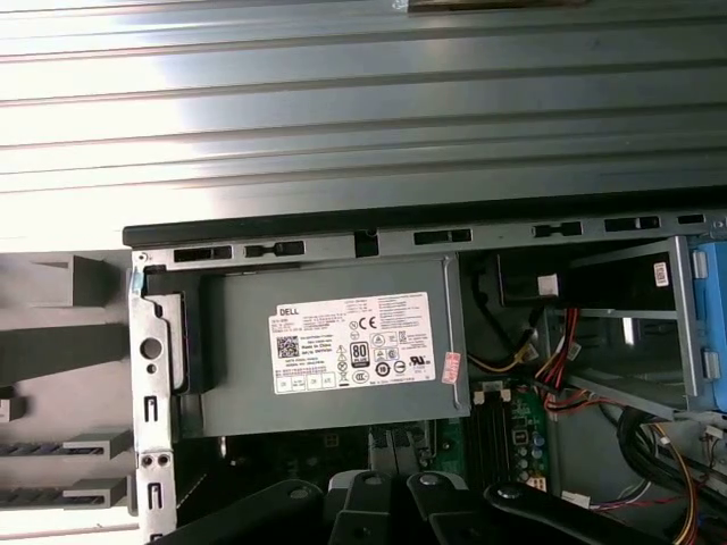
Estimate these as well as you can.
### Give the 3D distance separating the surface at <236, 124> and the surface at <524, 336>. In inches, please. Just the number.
11.4

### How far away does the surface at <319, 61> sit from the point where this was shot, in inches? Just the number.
15.3

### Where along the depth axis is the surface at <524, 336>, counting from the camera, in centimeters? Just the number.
30.8

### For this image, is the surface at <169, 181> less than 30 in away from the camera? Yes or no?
yes

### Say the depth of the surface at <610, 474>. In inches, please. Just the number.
14.3

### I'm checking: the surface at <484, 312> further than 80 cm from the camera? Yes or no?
no

